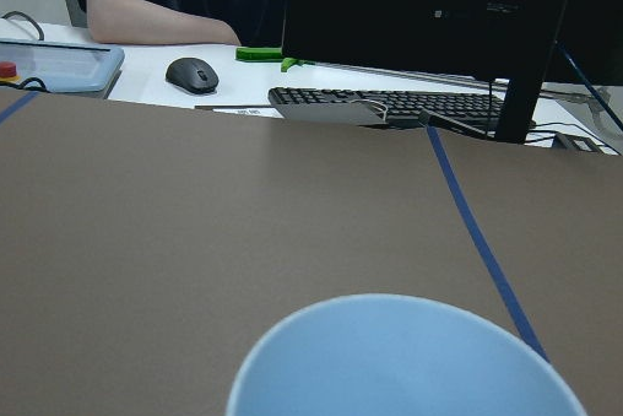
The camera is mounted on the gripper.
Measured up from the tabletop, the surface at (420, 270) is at 0 mm.
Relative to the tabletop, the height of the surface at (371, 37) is 64 mm.
